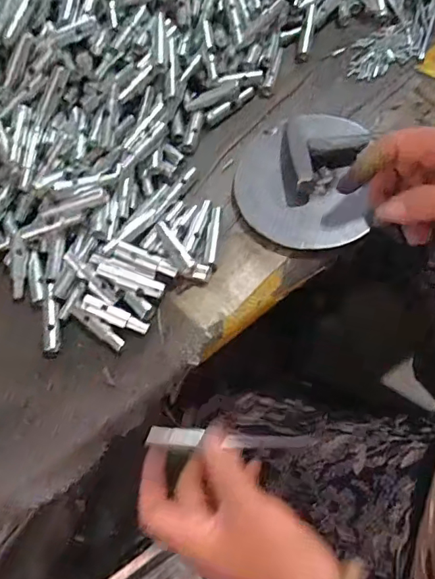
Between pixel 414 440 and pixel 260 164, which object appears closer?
pixel 260 164

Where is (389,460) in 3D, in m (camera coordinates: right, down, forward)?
(0.166, 0.164, 0.459)

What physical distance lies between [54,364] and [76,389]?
2.8 centimetres

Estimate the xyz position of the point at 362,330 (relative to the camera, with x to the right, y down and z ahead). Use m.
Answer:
(0.280, 0.079, 0.922)

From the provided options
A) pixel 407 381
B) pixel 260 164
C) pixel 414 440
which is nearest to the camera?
pixel 260 164

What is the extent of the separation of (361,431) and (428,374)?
0.50 m

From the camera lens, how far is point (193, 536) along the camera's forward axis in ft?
1.10

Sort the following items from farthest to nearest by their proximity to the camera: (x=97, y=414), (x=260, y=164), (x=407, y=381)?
(x=407, y=381) > (x=260, y=164) > (x=97, y=414)

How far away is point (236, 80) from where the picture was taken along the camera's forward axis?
43.7cm

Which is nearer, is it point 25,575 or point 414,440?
point 414,440

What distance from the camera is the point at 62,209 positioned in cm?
39.3

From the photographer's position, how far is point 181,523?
34.3cm

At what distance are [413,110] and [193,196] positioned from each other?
0.21 metres

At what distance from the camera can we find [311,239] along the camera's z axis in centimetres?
36.8

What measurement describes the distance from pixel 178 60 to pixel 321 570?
0.40 meters

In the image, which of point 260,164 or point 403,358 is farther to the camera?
point 403,358

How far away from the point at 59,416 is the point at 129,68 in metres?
0.28

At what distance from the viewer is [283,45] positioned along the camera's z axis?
470 mm

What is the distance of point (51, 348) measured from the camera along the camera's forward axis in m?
0.37

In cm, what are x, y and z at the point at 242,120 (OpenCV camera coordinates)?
(2.3, -15.1, 43.6)

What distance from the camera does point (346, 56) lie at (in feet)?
1.47

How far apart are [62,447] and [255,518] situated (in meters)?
0.14

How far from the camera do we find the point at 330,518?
439 mm
